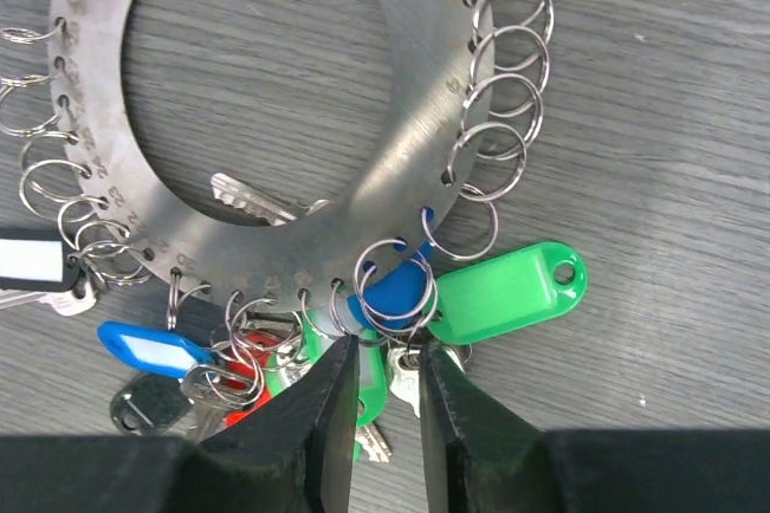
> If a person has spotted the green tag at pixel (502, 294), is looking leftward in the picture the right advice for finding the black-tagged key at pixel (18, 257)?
yes
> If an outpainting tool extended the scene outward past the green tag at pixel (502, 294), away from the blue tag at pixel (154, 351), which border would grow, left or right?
right
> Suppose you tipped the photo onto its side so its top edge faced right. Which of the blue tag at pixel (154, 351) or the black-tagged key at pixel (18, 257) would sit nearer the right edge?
the black-tagged key
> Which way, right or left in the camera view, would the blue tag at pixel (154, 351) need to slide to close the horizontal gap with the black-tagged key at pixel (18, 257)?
left
